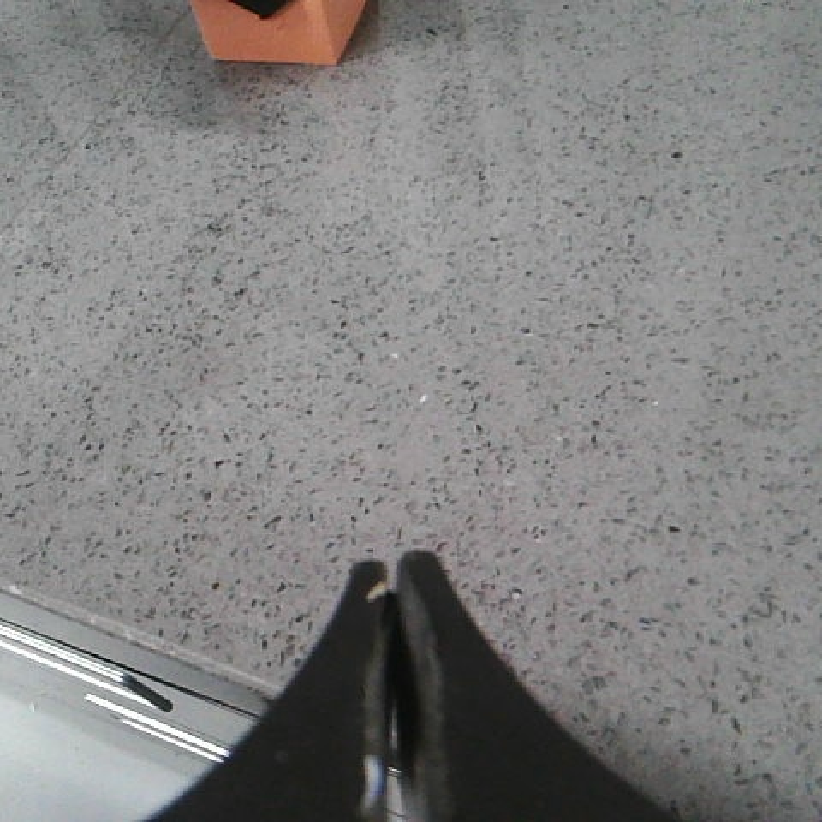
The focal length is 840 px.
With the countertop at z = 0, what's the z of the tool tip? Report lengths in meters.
The tips are 0.100 meters up.

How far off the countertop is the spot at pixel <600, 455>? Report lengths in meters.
Its height is 0.000 meters.

